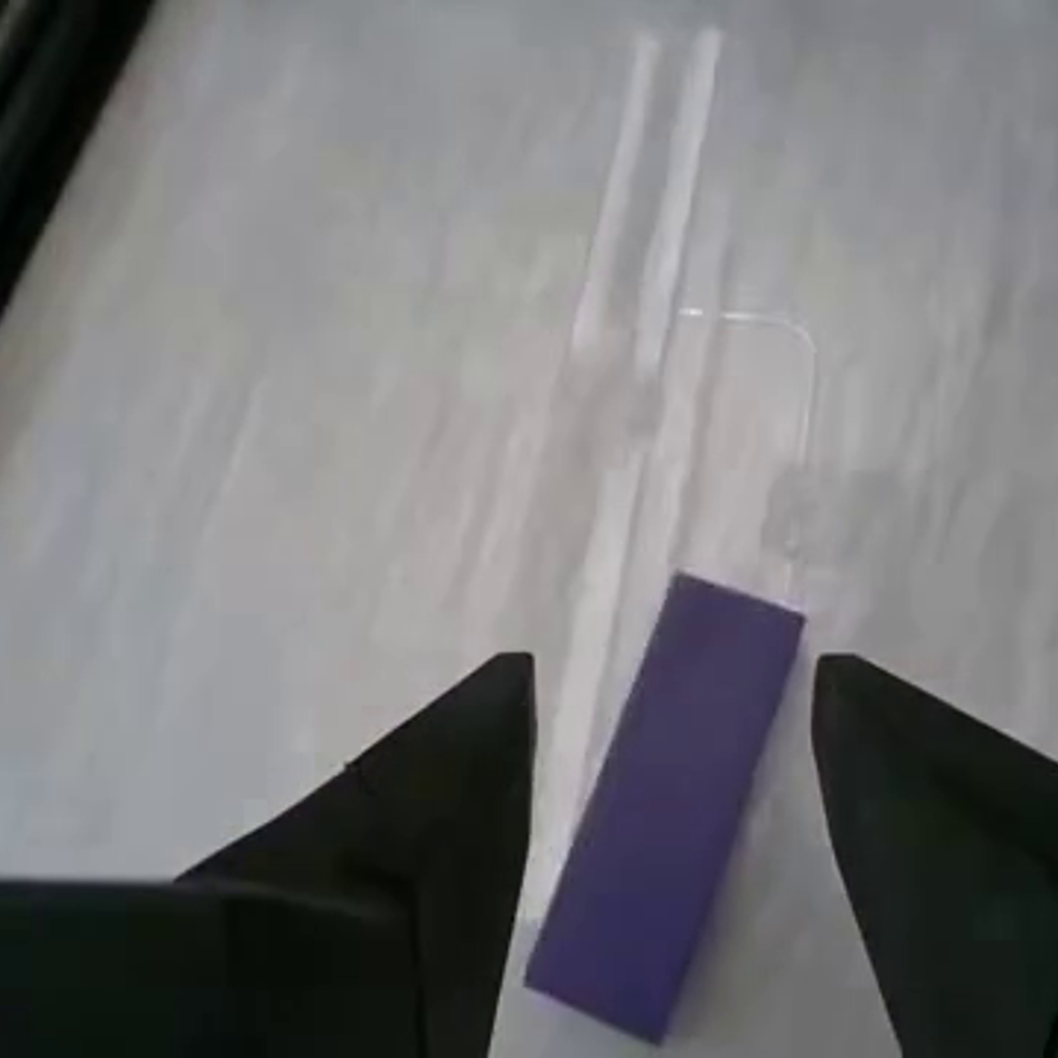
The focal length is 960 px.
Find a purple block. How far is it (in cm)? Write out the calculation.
Pixel: (650, 850)
Edges: (596, 782), (735, 831)
Size in pixels = sqrt((735 - 596)**2 + (831 - 782)**2) = 147 px
True size ~ 2.6 cm
Distance = focal length * true size / size in pixels = 960 * 2.6 / 147 = 17.0 cm
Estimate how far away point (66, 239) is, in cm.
26.3
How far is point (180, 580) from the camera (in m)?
0.217
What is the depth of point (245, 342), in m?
0.239
